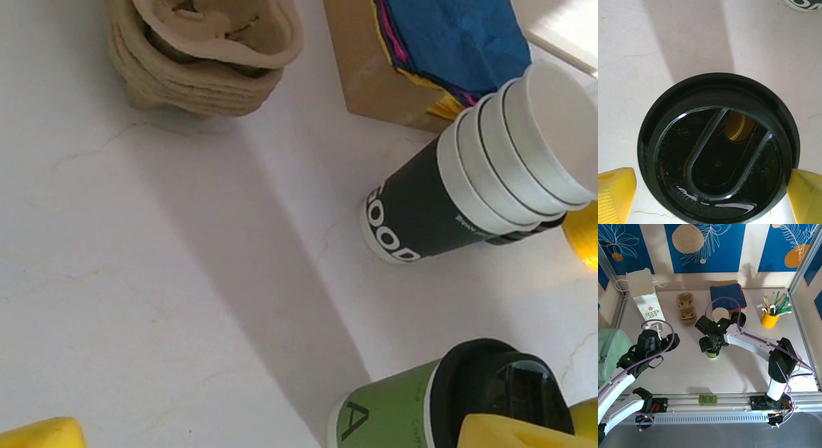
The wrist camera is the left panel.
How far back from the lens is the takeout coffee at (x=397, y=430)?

269 mm

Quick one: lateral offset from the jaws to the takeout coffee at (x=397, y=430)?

66 mm right

